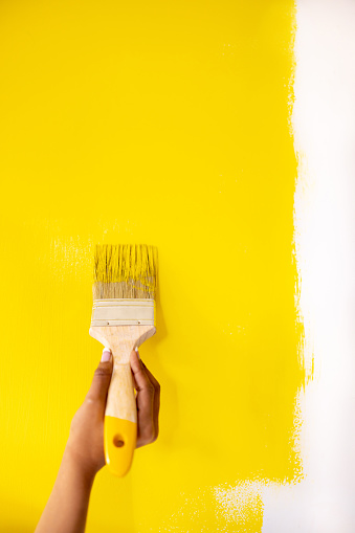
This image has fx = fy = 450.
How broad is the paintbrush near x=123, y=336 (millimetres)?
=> 67 mm.
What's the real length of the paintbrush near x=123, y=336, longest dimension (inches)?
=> 10.0 in.
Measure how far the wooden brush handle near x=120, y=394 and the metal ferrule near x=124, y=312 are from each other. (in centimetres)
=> 9.0 cm.
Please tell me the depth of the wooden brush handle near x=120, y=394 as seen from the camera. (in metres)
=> 0.454 m.
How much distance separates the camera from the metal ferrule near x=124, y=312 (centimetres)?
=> 49.9 cm.
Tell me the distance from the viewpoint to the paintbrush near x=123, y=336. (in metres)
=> 0.494 m.
